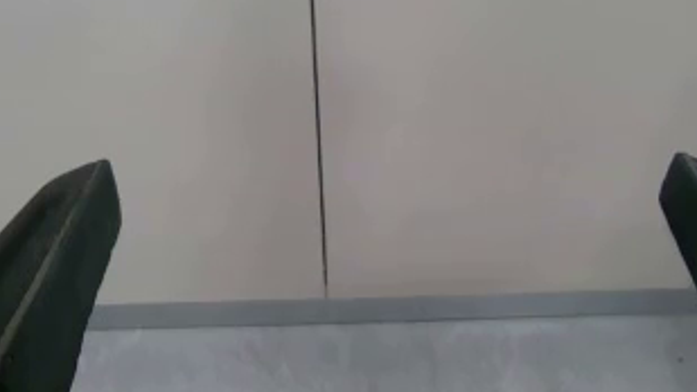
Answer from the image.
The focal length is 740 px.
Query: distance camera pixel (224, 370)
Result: Roughly 90.1 cm.
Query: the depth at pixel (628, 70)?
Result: Roughly 64.7 cm.
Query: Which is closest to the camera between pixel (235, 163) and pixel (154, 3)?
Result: Pixel (154, 3).
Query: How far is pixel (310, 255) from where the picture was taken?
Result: Roughly 79.2 cm.
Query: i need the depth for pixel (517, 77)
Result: Roughly 64.7 cm.
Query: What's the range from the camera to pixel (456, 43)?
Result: Roughly 62.1 cm.
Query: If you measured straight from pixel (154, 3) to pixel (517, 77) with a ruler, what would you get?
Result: Roughly 31.3 cm.
